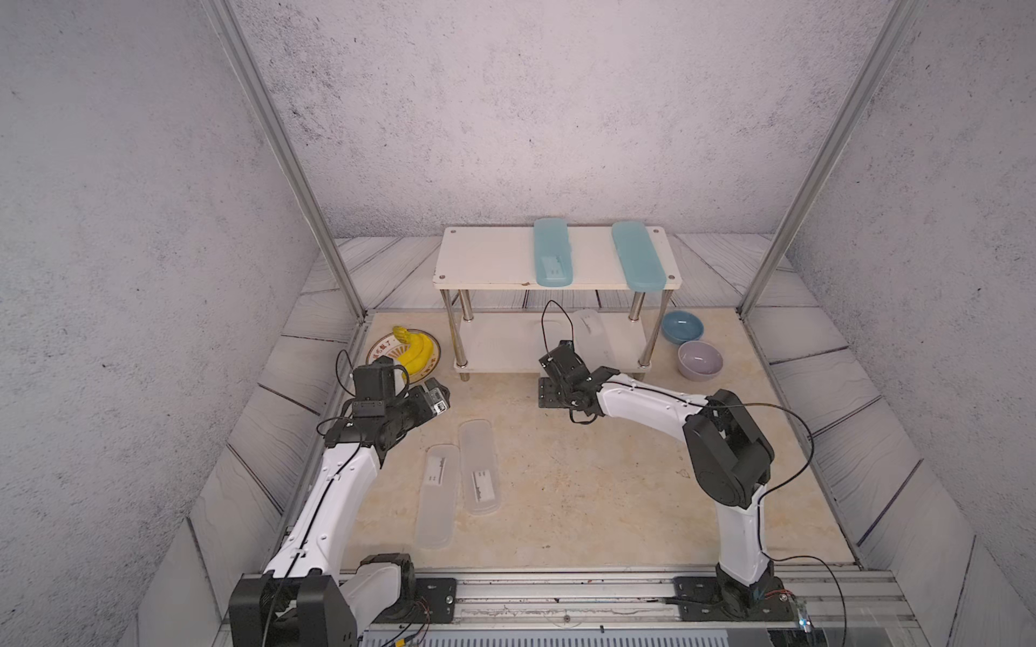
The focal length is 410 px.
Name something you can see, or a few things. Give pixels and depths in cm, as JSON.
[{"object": "yellow toy banana bunch", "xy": [416, 352], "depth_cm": 106.5}, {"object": "lilac ceramic bowl", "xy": [697, 360], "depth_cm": 108.1}, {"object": "decorated round plate", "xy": [387, 345], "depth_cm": 114.5}, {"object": "blue ceramic bowl", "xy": [679, 327], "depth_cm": 116.9}, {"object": "aluminium base rail", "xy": [845, 607], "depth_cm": 72.1}, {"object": "white two-tier shelf", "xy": [498, 319], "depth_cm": 112.7}]
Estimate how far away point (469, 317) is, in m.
1.128
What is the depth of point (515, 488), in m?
0.894
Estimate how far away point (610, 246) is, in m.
0.887
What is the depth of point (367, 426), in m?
0.576
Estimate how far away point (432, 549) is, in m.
0.812
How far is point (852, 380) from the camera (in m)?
0.870
